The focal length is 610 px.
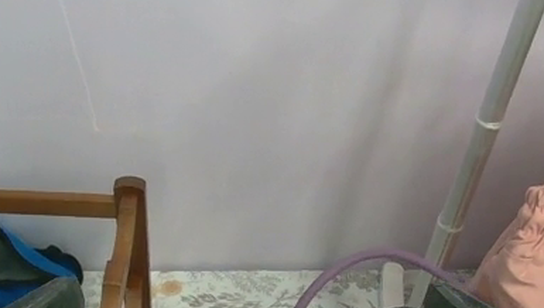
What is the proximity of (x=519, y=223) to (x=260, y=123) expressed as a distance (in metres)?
0.375

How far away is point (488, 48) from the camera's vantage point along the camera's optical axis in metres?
0.706

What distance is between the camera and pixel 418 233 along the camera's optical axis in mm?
864

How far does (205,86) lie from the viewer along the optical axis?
0.693 meters

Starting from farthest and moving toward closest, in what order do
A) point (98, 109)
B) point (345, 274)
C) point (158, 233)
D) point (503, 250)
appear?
point (345, 274)
point (158, 233)
point (98, 109)
point (503, 250)

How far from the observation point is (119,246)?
537 mm

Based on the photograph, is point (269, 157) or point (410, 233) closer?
point (269, 157)

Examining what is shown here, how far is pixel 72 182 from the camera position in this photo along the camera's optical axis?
2.457ft

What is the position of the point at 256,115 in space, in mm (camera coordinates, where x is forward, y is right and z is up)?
(722, -18, 44)

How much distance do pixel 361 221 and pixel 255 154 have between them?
0.189m

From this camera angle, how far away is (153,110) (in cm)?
70.3

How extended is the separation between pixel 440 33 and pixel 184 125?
1.004 ft

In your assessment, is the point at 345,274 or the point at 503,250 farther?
the point at 345,274

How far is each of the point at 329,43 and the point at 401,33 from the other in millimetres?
80

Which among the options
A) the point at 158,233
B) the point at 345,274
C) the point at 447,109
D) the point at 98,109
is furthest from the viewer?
the point at 345,274

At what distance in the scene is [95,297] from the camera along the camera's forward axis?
0.793 meters

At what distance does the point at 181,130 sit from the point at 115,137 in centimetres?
7.8

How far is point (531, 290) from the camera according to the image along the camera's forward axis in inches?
16.12

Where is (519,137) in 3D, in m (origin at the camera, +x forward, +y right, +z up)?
(0.793, 0.320, 0.019)

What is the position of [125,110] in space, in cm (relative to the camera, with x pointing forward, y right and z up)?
(70.0, -16.8, 4.8)

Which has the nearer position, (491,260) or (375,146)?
(491,260)

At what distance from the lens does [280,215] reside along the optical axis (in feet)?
2.678

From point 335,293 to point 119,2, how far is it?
47.9cm
